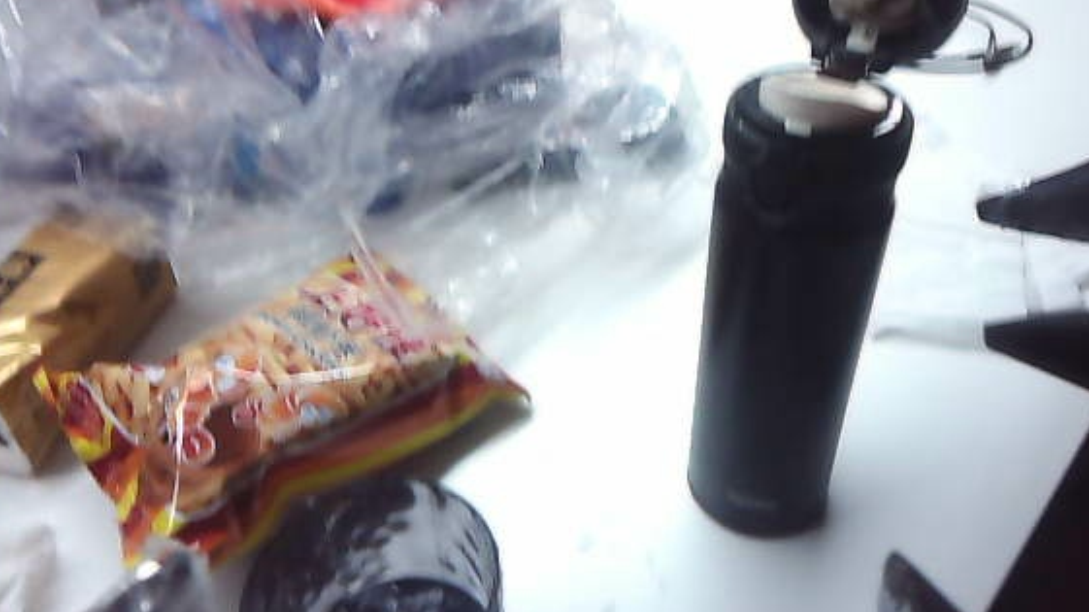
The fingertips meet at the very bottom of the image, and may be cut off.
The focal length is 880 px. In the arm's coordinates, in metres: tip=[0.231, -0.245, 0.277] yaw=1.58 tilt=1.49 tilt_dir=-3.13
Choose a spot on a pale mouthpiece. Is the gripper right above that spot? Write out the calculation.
Pale mouthpiece: at (822, 100)
Where the gripper would land: below the image
Error right in the image ≈ 0.071 m
Error up in the image ≈ 0.204 m
Image right, in the arm's axes = (cos(yaw), sin(yaw)) = (cos(1.58), sin(1.58)) = (-0.009, 1.000)
Image up, in the arm's axes = (-sin(yaw), cos(yaw)) = (-1.000, -0.009)
Move = error right * image right + error up * image up = 0.071 * (-0.009, 1.000) + 0.204 * (-1.000, -0.009) = (-0.205, 0.069) m
Goal = tip + move = (0.231, -0.245) + (-0.205, 0.069) = (0.026, -0.176) m
Distance to move = sqrt((-0.205)^2 + 0.069^2) = 0.216 m
Lined up (within 0.02 m)? 0.216 >= 0.02, so no
